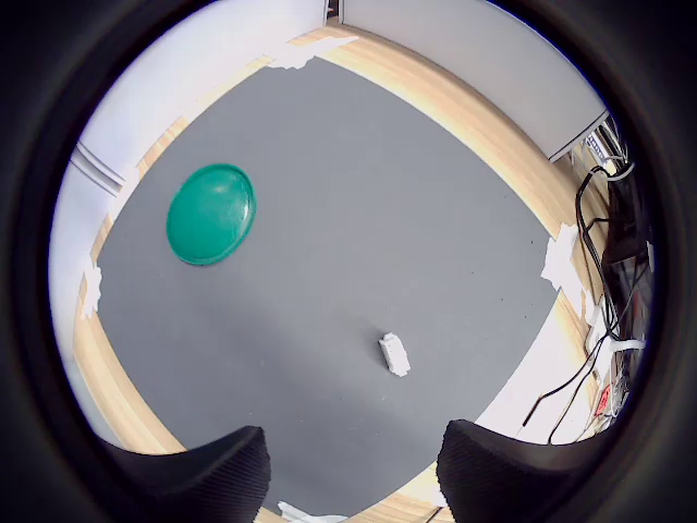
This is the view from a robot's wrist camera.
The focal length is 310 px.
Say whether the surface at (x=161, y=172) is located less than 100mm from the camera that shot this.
no

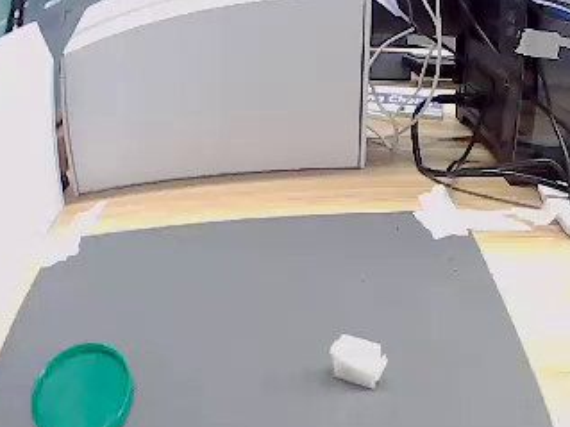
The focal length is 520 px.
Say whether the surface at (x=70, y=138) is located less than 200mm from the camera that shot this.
no

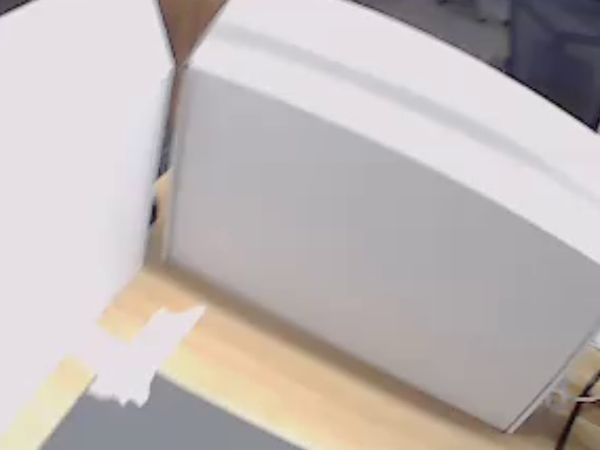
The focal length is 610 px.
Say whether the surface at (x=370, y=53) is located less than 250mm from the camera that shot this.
no

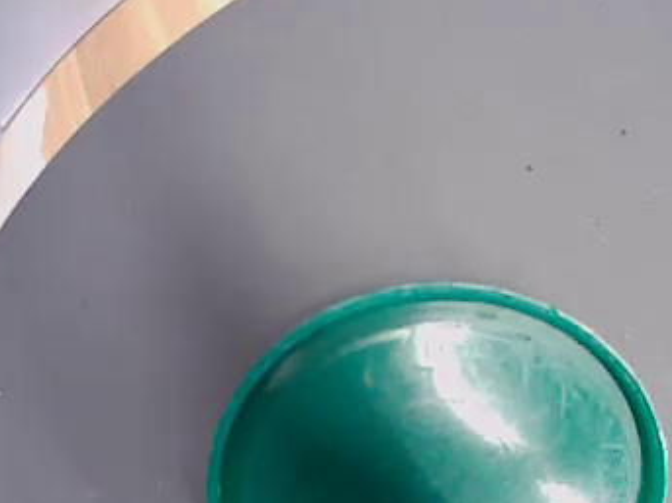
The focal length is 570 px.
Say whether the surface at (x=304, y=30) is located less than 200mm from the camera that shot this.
yes

